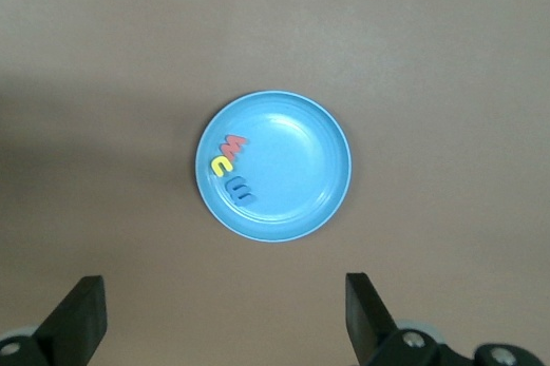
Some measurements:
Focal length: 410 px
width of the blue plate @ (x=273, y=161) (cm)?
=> 19.8
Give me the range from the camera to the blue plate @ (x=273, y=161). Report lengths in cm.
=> 53.7
